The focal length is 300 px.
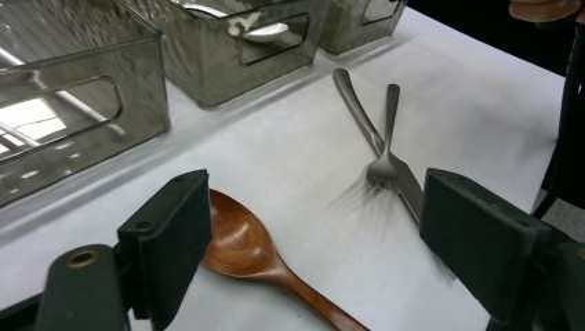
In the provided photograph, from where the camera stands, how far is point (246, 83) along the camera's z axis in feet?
0.871

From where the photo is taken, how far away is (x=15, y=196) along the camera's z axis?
0.167 metres

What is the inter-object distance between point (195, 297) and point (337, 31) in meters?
0.293

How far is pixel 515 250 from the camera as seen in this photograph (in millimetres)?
66

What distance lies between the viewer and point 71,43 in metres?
0.274

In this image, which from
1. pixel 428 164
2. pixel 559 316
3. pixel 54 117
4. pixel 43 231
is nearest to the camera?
pixel 559 316

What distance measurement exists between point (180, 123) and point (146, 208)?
177 mm

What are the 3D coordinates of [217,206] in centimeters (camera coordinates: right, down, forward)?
(-4.4, 2.3, 17.5)

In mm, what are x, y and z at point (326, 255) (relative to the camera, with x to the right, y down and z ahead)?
(21, 56, 186)

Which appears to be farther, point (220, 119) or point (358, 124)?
point (358, 124)

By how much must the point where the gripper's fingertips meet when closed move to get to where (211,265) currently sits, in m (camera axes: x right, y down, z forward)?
(-0.052, 0.045, 0.045)

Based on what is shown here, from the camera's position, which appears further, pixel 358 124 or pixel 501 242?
pixel 358 124

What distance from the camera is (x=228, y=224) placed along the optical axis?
169mm

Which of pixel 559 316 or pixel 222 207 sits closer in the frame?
pixel 559 316

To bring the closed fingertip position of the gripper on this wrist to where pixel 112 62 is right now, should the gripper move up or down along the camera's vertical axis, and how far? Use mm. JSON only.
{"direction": "up", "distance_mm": 64}

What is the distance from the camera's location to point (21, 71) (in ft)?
0.438

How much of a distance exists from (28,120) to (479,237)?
27.0cm

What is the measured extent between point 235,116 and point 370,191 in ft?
0.416

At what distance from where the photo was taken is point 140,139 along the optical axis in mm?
209

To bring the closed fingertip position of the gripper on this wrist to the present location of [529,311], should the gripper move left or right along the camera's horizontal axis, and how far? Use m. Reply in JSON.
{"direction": "right", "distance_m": 0.045}

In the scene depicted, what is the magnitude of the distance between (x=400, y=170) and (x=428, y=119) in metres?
0.097

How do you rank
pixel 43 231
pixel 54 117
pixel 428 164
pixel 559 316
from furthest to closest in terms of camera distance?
pixel 428 164 → pixel 54 117 → pixel 43 231 → pixel 559 316

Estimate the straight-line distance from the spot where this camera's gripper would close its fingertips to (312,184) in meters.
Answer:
0.109

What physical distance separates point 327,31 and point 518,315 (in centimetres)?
32.4

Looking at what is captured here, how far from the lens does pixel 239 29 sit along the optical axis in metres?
0.218

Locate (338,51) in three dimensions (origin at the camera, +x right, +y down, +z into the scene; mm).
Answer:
(54, -133, 347)

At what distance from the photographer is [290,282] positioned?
0.523 ft
